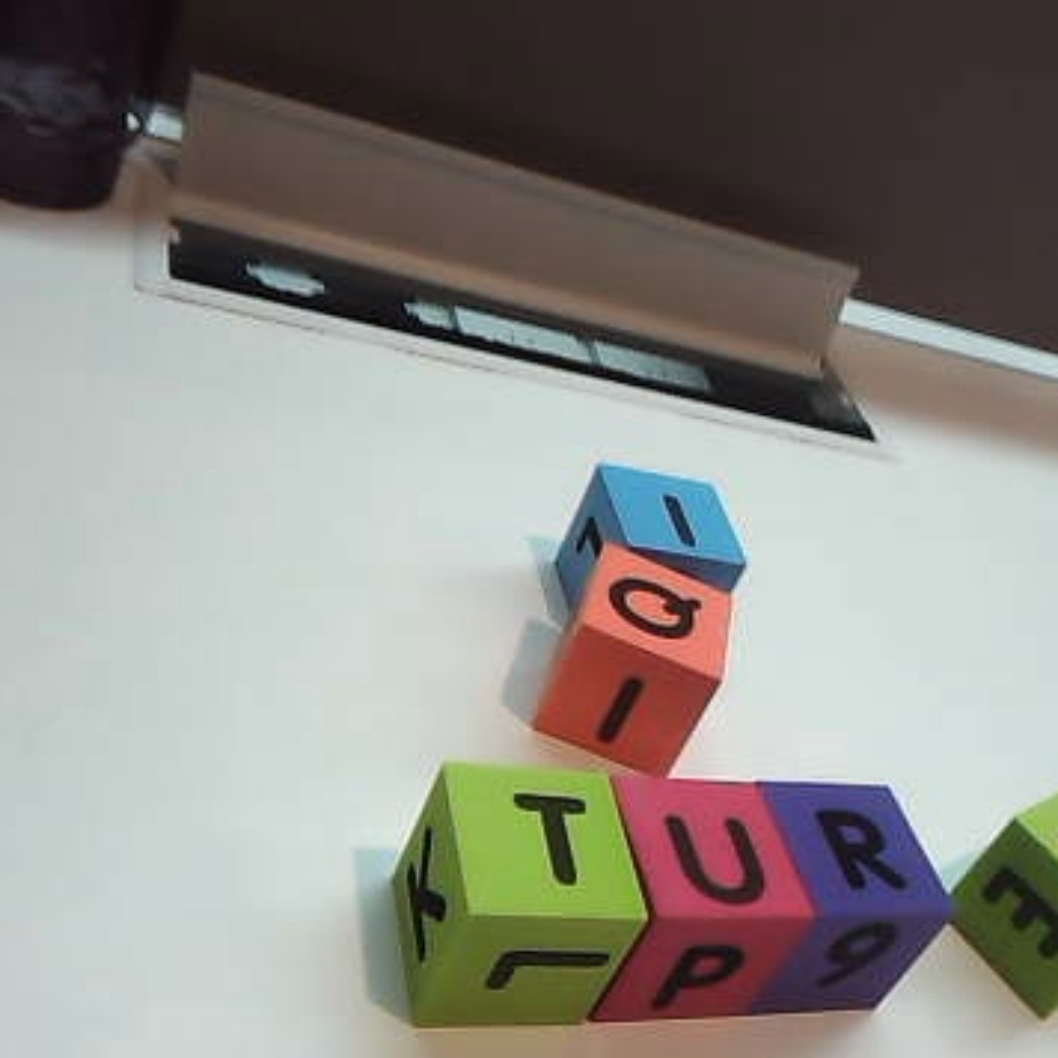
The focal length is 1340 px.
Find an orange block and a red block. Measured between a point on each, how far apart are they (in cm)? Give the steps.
Orange block: at (640, 667), depth ≈ 44.4 cm
Red block: at (732, 910), depth ≈ 36.6 cm
Offset across the image ≈ 7.0 cm
Depth offset = 44.4 - 36.6 = 7.8 cm
Straight-line distance = √(offset across the image² + depth offset²) = √(7.0² + 7.8²) = 10.5 cm
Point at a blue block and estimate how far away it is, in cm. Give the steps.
Pixel: (673, 518)
Edges: (562, 540), (727, 519)
Apparent size = √((727 - 562)² + (540 - 519)²) = 166 px
True size ≈ 6.5 cm
Distance = focal length × true size / apparent size = 1340 × 6.5 / 166 = 52.5 cm
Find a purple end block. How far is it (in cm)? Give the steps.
Pixel: (878, 890)
Edges: (851, 1005), (857, 785)
Apparent size = √((857 - 851)² + (1005 - 785)²) = 220 px
True size ≈ 6.8 cm
Distance = focal length × true size / apparent size = 1340 × 6.8 / 220 = 41.4 cm
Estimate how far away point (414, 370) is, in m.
0.613
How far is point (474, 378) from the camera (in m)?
0.629
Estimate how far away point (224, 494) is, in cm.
49.4
